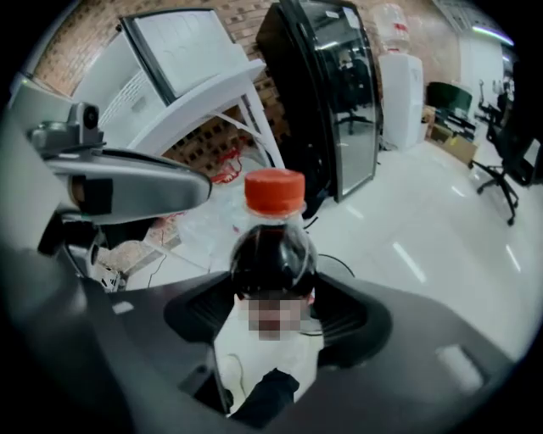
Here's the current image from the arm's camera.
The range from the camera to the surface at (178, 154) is 0.693 metres.
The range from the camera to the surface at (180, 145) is 0.662 metres.
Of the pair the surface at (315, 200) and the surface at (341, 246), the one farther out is the surface at (315, 200).
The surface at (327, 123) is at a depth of 0.447 metres.
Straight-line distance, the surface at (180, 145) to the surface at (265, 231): 0.950 metres.
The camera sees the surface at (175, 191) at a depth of 0.063 metres.
